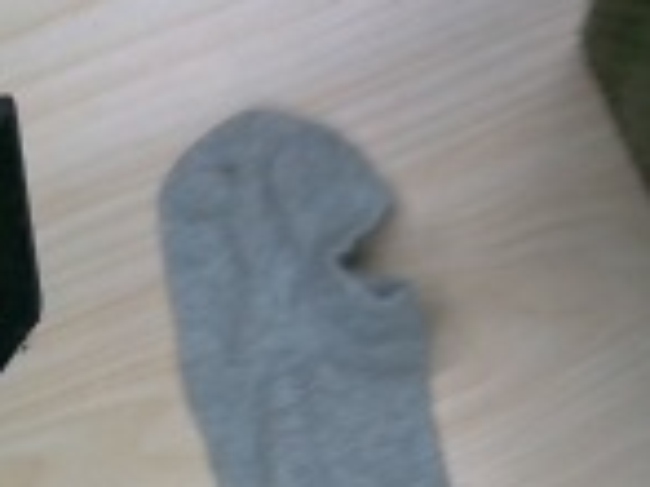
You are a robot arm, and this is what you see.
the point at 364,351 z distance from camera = 25.8 centimetres
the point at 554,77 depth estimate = 25.4 centimetres
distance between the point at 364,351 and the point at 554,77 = 8.9 centimetres
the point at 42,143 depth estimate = 28.0 centimetres
